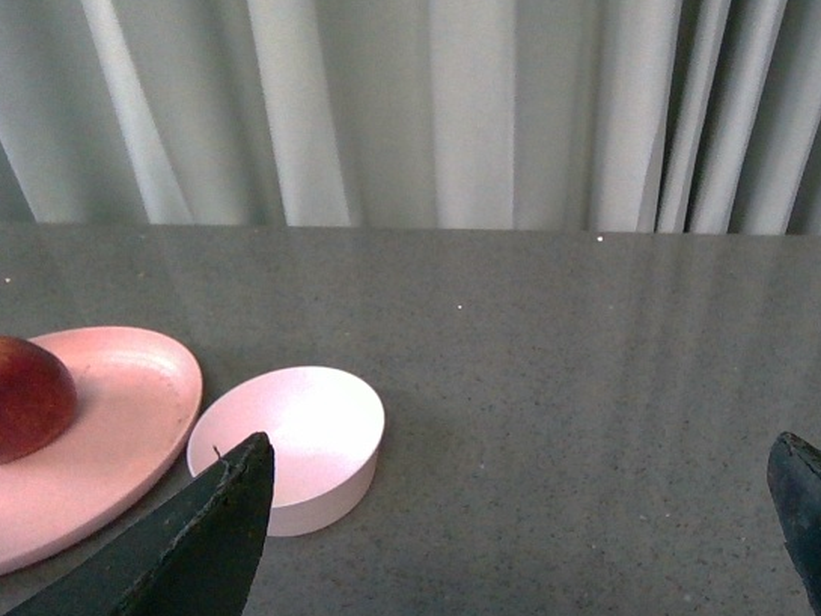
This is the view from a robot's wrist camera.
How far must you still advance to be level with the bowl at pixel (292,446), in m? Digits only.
0.243
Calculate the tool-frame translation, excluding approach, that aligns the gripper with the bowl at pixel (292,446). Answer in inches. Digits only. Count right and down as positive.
-5.3, 8.7
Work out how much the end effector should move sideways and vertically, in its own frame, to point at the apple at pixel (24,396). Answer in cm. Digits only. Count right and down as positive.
-30.9, 17.7
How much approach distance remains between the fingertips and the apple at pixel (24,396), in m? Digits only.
0.241
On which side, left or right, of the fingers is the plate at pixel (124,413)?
left
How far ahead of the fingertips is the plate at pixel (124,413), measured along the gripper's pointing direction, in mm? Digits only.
279
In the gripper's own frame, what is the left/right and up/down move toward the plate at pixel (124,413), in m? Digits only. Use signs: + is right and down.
-0.274, 0.222
